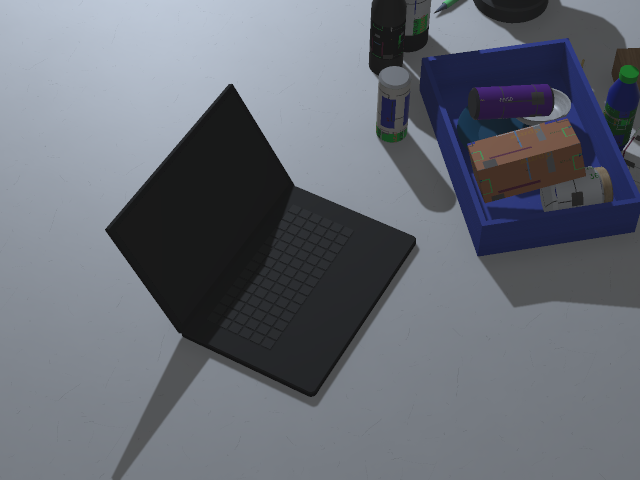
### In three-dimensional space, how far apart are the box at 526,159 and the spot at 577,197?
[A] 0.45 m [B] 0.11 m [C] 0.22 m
[B]

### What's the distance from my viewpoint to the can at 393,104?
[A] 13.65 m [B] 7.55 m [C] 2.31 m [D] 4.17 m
[C]

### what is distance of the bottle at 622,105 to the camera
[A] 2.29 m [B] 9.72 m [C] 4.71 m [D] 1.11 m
[A]

